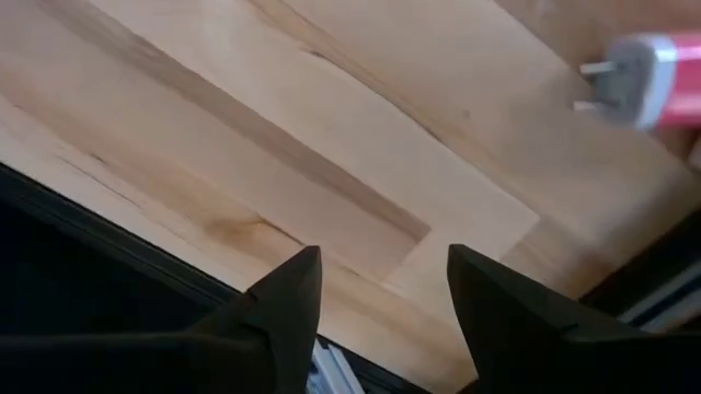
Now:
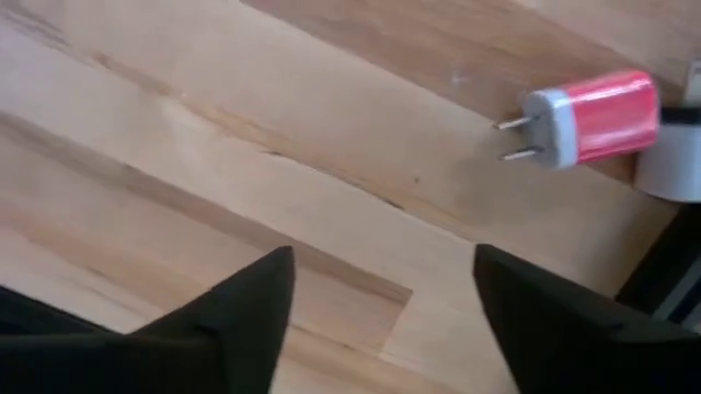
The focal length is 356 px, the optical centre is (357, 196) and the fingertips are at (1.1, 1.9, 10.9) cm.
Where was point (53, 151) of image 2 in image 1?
[57, 10]
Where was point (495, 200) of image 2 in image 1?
[541, 150]
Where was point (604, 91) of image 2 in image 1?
out of view
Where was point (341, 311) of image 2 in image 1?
[354, 236]
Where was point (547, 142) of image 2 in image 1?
[627, 95]
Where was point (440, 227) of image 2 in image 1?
[476, 168]
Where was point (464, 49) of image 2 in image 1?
out of view
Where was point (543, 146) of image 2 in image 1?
[619, 100]
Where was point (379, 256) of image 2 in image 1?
[405, 188]
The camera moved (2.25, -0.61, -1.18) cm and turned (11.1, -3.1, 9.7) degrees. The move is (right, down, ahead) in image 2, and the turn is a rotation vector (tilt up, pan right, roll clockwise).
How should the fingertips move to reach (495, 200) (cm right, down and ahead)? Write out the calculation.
Match in image 1: (541, 150)
Lens distortion: small
Corrected for the turn = (541, 150) rotated by (-11.1, 3.1, -9.7) degrees = (558, 186)
Shift in x = 558 − 495 = 63 px
Pixels from centre = 558 − 357 = 201 px
Depth = (focal length × move right − pixels from centre × move ahead) / shift = (356 × 2.25 − 201 × (-1.18)) / 63 = (801 − (-237.18)) / 63 = 1038.18 / 63 = 16.5 cm
Right of the camera = (x − centre x) × depth / focal length = (495 − 357) × 16.5 / 356 = 6.4 cm
Down from the camera = (y − centre y) × depth / focal length = (200 − 196) × 16.5 / 356 = 0.2 cm
From the fingertips = (right, down, depth) − fingertips = (6.4, 0.2, 16.5) − (1.1, 1.9, 10.9) = (5.3, -1.7, 5.6) cm
Would closing now pinch that exact spot? no
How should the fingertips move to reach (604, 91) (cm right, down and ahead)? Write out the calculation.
Match in image 1: out of view, so can't triangulate
Depth ≈ 12.1 cm
Right of the camera = (x − centre x) × depth / focal length = (604 − 357) × 12.1 / 356 = 8.4 cm
Down from the camera = (y − centre y) × depth / focal length = (91 − 196) × 12.1 / 356 = -3.6 cm
From the fingertips = (right, down, depth) − fingertips = (8.4, -3.6, 12.1) − (1.1, 1.9, 10.9) = (7.3, -5.5, 1.2) cm
Would closing now pinch that exact spot? no
